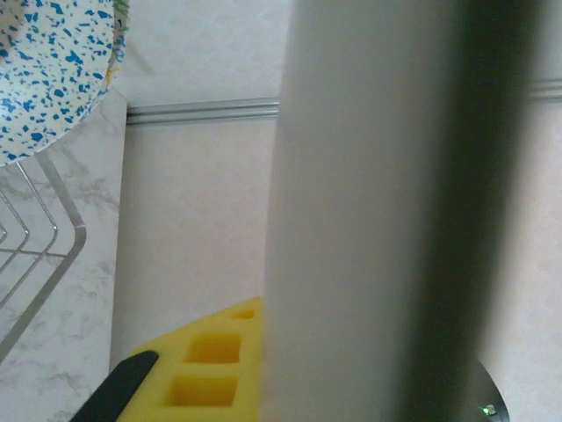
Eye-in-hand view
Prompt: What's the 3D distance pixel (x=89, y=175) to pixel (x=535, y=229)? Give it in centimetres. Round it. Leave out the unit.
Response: 84

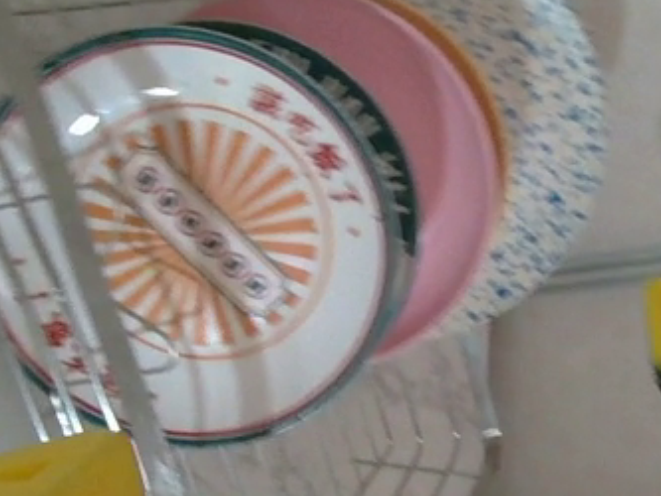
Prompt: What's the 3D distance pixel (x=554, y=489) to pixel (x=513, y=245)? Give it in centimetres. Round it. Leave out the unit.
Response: 49

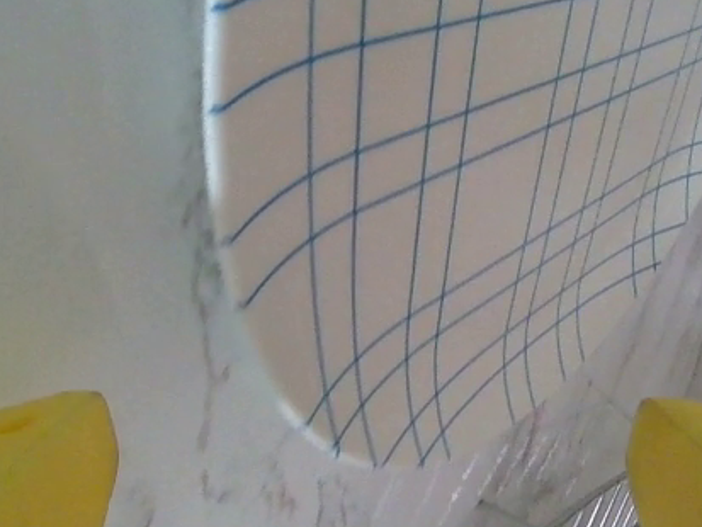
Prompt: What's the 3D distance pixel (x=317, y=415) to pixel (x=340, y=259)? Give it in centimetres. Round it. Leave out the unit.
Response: 3

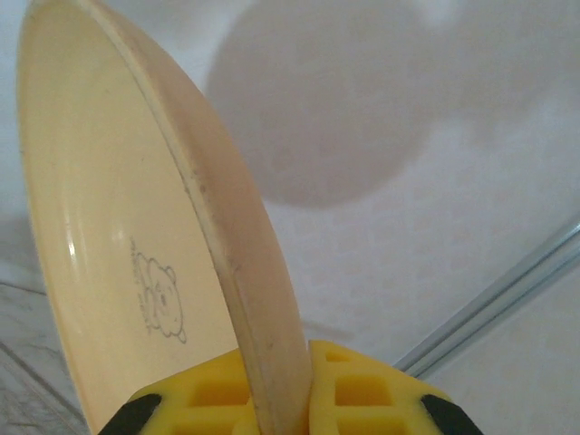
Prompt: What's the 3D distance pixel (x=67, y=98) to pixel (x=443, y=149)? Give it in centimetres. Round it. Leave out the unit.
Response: 34

